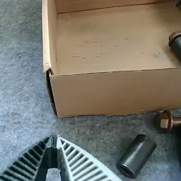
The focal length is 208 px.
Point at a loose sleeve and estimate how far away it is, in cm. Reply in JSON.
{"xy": [137, 156], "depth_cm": 16.7}
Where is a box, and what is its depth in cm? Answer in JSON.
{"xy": [115, 91], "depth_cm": 17.3}
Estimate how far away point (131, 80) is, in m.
0.163
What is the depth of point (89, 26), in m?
0.285
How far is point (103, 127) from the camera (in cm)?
19.8
